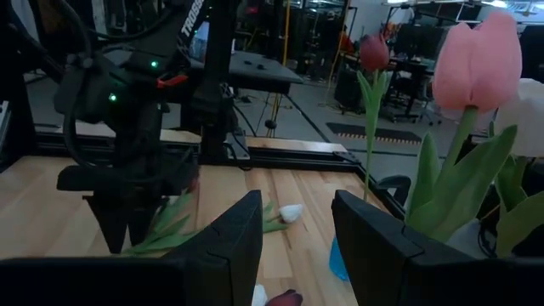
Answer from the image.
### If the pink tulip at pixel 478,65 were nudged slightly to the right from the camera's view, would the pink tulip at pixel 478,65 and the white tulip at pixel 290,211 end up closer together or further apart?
further apart

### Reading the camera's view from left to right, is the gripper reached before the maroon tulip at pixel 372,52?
yes

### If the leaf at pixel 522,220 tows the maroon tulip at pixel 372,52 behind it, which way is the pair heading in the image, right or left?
right

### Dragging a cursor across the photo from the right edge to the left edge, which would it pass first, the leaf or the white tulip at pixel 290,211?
the leaf

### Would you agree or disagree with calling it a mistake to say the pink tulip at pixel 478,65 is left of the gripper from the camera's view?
agree

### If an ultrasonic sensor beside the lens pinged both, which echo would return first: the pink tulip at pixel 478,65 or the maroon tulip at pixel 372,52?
the pink tulip

